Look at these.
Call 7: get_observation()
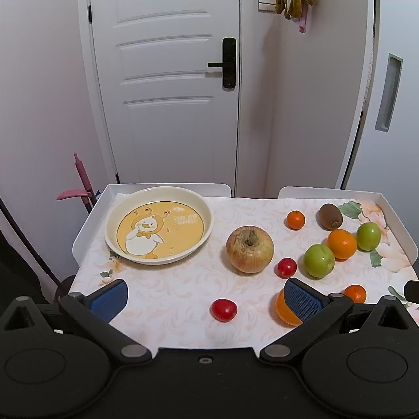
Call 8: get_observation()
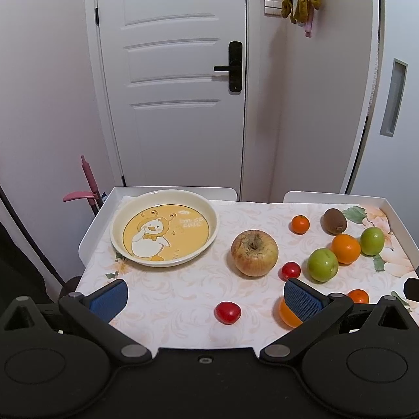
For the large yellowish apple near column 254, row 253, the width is 7.2 centimeters.
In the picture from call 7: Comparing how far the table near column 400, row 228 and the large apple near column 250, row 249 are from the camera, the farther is the table.
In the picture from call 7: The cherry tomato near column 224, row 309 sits 30.7 centimeters from the camera.
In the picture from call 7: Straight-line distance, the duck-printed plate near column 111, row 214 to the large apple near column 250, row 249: 26.4 centimeters.
